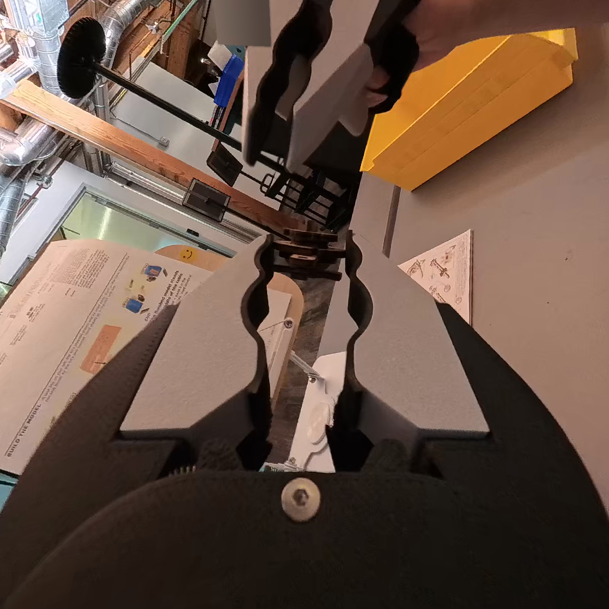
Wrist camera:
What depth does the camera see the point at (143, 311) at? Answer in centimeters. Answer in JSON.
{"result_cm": 44.6}
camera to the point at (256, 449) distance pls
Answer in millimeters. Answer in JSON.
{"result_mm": 388}
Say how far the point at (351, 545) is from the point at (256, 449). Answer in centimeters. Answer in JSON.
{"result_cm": 36.4}
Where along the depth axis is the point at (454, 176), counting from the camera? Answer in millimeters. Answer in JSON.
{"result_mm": 478}
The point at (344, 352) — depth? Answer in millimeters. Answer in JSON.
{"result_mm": 566}
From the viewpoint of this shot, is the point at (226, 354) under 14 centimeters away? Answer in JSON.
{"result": true}
